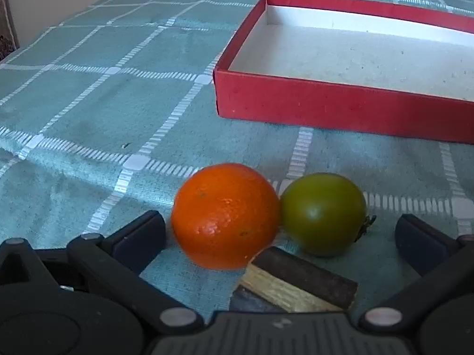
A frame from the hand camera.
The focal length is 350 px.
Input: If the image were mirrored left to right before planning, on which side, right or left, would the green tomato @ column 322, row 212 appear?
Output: left
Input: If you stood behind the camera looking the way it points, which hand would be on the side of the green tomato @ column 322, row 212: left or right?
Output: right
